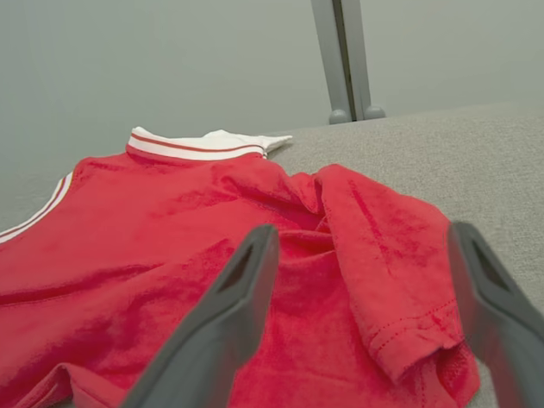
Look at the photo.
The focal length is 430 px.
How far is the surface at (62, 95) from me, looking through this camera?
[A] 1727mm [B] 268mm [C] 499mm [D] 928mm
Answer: D
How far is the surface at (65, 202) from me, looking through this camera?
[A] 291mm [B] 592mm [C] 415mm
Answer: C
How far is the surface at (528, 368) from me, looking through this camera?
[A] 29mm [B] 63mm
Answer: B
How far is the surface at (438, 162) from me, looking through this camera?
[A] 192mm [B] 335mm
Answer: B
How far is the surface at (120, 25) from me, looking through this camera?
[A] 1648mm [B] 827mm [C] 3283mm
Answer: B
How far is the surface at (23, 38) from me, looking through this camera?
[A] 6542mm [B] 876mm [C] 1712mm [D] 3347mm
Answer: B
